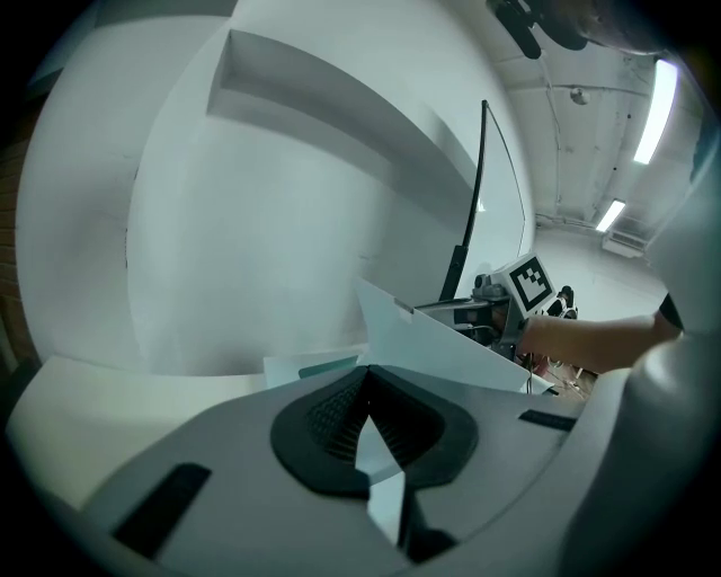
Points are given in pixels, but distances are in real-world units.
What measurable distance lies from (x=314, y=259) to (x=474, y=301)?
1.462ft

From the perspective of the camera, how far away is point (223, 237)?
351 millimetres

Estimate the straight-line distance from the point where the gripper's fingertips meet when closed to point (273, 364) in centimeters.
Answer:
27.7

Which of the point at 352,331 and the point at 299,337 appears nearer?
the point at 299,337

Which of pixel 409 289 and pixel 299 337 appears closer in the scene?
pixel 299 337

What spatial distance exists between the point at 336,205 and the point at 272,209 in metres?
0.193

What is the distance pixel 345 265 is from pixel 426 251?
0.461m

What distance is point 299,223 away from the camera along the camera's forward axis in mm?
454

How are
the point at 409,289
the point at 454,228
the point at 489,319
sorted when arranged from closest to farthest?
the point at 489,319
the point at 409,289
the point at 454,228

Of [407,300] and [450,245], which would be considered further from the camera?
[450,245]

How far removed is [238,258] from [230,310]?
0.152m

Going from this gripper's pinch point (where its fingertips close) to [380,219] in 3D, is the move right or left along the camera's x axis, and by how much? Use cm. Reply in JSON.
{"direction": "right", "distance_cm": 5.5}

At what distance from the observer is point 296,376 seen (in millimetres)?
280

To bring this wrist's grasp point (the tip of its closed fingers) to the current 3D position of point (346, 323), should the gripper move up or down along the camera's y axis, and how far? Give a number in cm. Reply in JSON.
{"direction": "down", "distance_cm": 10.2}

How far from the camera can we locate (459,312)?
7.76 inches

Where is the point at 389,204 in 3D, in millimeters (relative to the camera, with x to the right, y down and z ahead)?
(98, -309, 608)

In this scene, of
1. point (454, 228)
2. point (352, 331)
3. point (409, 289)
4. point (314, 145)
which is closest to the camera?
point (314, 145)

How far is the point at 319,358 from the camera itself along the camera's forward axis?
0.352 meters

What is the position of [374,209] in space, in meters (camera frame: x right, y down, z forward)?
(0.040, -0.276, 0.581)

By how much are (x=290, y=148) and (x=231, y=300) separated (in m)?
0.451

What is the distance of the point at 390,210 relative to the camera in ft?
2.036

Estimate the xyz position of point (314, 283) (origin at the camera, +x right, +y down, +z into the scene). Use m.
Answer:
(-0.159, -0.006, 0.541)

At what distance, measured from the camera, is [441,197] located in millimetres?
767

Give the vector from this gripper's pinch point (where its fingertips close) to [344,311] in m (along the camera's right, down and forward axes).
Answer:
(-0.082, 0.048, 0.533)

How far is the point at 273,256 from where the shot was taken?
44.0cm

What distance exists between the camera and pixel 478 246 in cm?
49.1

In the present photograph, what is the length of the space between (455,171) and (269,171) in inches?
26.32
